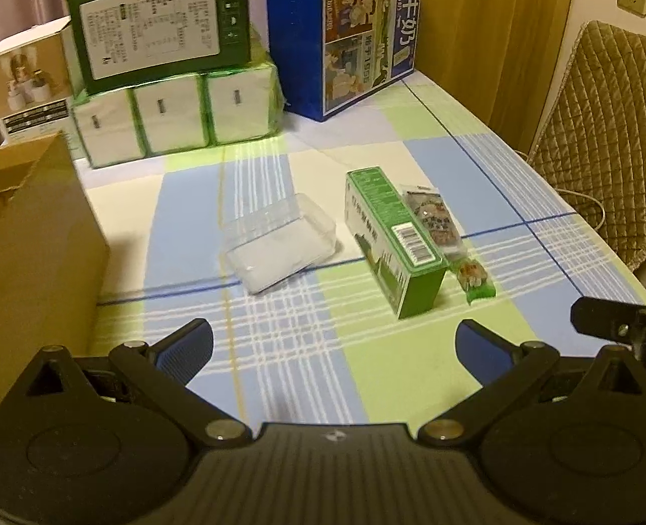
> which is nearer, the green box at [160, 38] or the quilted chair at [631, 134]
green box
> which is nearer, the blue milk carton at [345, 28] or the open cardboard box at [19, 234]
open cardboard box
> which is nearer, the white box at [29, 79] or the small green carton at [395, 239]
small green carton
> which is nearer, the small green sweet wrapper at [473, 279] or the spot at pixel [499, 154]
small green sweet wrapper at [473, 279]
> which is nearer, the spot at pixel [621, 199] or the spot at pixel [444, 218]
spot at pixel [444, 218]
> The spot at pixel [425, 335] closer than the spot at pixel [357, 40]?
Yes.
